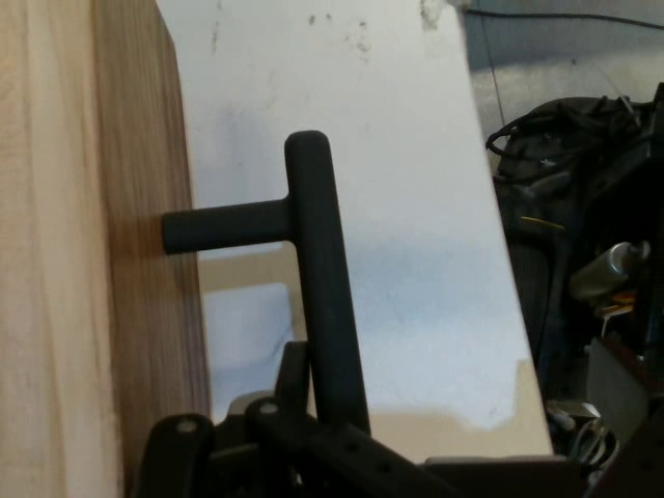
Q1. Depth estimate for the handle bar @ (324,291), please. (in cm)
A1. Roughly 17.1 centimetres.

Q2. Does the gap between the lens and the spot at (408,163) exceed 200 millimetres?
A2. Yes.

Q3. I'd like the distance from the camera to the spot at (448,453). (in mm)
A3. Roughly 246 millimetres.

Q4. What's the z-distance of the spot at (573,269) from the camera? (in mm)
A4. Roughly 667 millimetres.

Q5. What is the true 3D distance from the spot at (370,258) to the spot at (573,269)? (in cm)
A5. Roughly 46.9 centimetres.

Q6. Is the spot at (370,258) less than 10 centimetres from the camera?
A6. No.

